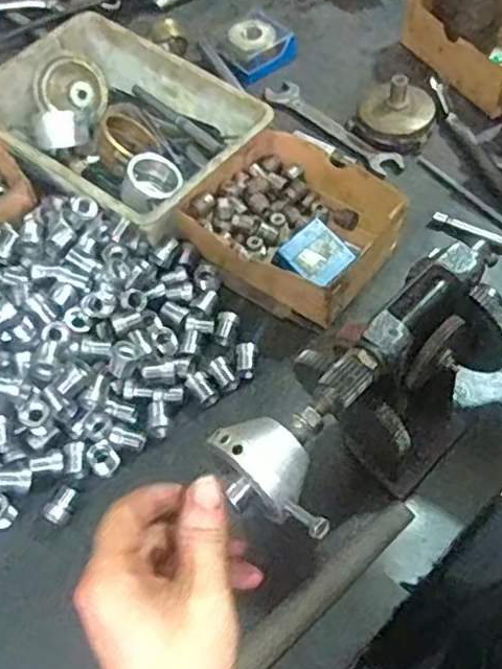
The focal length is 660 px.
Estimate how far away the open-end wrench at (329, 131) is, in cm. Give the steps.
Edges: (271, 86), (402, 172)
Real size parallel to the image plane ~ 16.2 cm
Apparent size = sqrt((402 - 271)**2 + (172 - 86)**2) = 157 px
Depth = focal length * real size / apparent size = 660 * 16.2 / 157 = 68.1 cm
